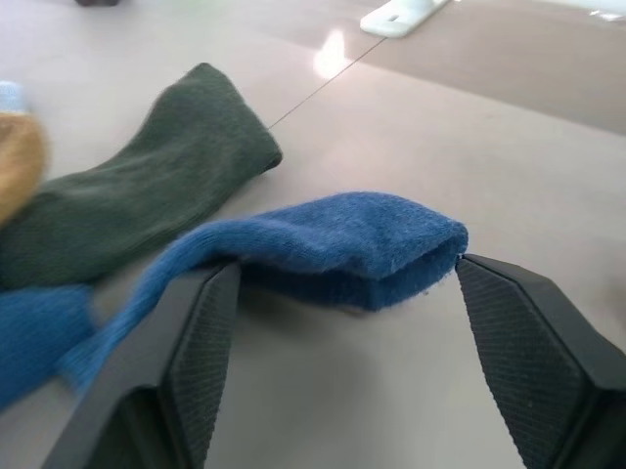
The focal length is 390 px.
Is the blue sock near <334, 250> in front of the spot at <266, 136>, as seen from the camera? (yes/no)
yes

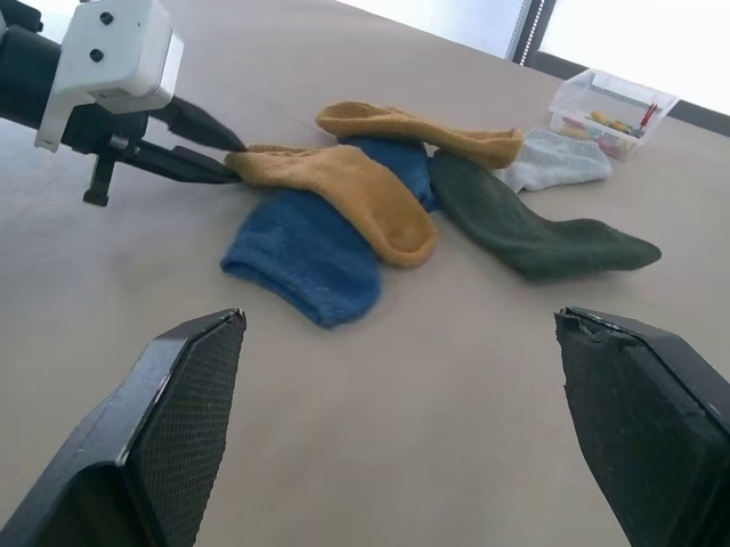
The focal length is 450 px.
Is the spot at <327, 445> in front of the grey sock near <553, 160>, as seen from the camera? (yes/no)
yes

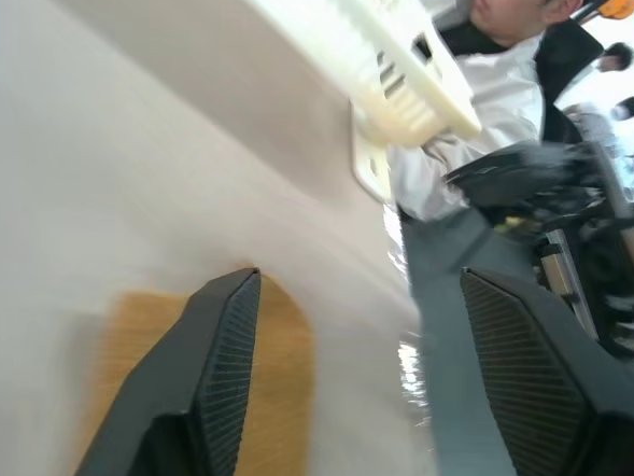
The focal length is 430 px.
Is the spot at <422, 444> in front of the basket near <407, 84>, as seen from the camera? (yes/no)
yes

